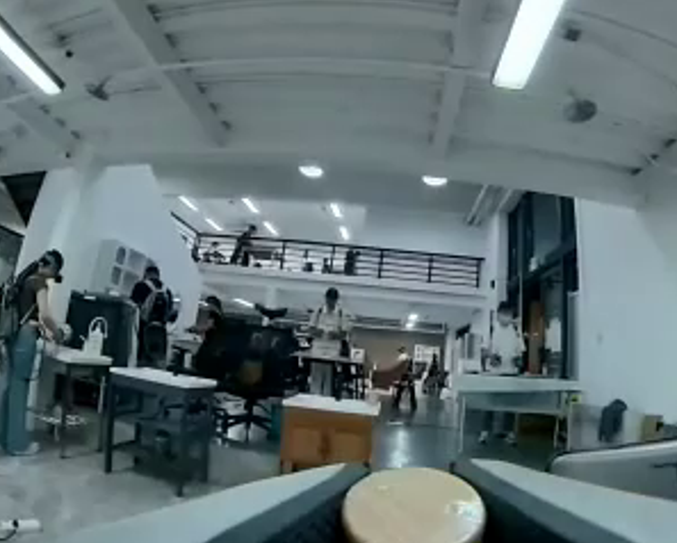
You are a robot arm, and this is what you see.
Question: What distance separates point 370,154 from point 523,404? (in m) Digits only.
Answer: 2.76

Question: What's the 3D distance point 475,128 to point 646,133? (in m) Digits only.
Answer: 1.37

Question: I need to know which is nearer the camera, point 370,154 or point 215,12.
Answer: point 215,12

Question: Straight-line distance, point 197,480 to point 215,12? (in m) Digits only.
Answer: 3.16

